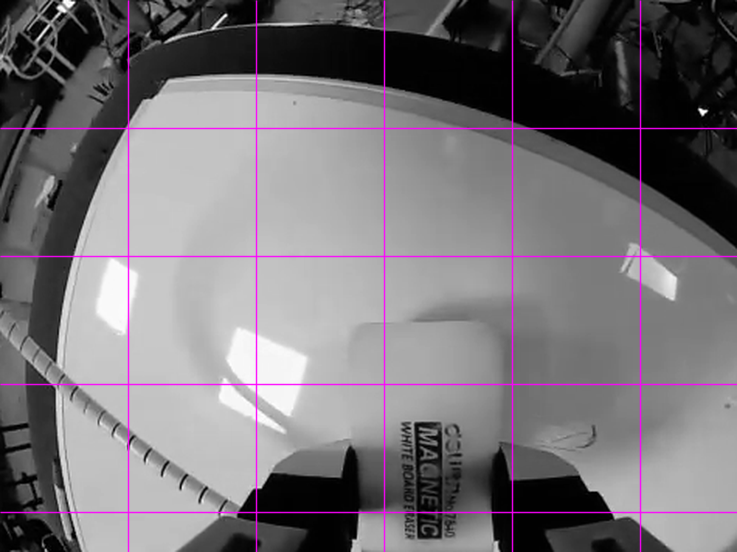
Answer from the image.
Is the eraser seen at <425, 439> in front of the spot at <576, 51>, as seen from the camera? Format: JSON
{"estimate": true}
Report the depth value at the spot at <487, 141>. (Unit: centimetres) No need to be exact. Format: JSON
{"estimate_cm": 16}
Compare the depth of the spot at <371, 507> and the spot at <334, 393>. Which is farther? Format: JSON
{"estimate": "spot at <334, 393>"}
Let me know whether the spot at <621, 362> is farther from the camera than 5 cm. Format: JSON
{"estimate": true}
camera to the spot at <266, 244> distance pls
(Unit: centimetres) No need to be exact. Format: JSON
{"estimate_cm": 17}
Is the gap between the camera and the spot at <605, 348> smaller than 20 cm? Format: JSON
{"estimate": true}
